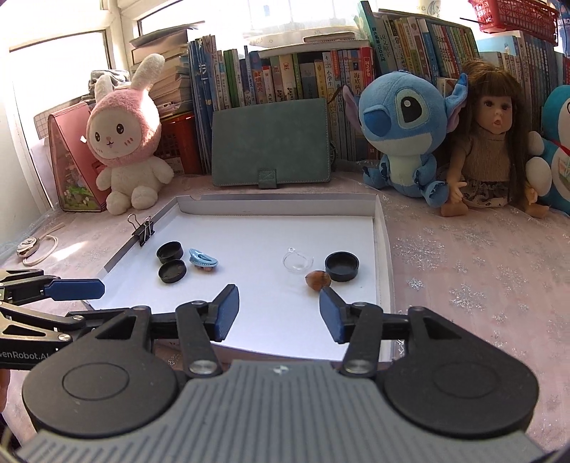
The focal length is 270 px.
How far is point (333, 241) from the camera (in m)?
0.302
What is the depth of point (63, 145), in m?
0.411
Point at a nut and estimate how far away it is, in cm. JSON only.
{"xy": [318, 280], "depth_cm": 23.5}
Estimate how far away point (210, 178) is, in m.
0.520
